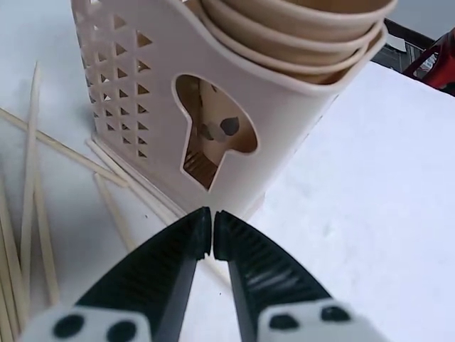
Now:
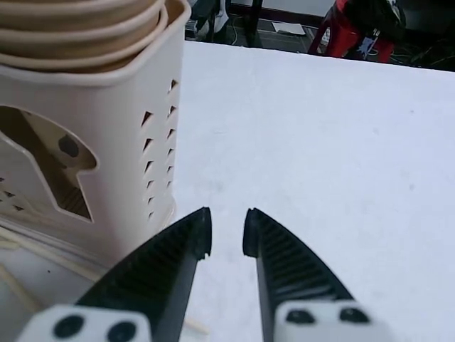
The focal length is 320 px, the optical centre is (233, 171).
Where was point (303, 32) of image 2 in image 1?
[405, 49]
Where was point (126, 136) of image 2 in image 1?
[292, 138]
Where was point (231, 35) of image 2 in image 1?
hidden
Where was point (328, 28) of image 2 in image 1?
[434, 54]
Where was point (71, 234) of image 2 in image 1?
[176, 191]
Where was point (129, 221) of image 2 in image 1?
[239, 202]
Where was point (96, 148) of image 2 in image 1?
[262, 140]
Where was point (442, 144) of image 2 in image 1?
out of view
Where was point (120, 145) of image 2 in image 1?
[282, 144]
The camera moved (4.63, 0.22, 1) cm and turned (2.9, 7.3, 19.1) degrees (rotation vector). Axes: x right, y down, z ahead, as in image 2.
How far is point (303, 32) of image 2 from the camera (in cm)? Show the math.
In image 1: (405, 49)
Lens distortion: small
Corrected for the turn = (405, 49) rotated by (-2.9, -7.3, -19.1) degrees = (311, 33)
Parallax in x = 311 - 303 = 8 px, too small to triangulate
Estimated depth: about 203.3 cm
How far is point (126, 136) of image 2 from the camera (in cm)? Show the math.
In image 1: (292, 138)
Lens distortion: small
Corrected for the turn = (292, 138) rotated by (-2.9, -7.3, -19.1) degrees = (240, 144)
Parallax in x = 240 - 126 = 114 px
Pixels from centre = 240 - 233 = 7 px
Depth = (focal length * move right - pixels from centre * move ahead) / parallax = (320 * 4.63 - 7 * 1) / 114 = (1481.6 - 7) / 114 = 1474.6 / 114 = 12.9 cm
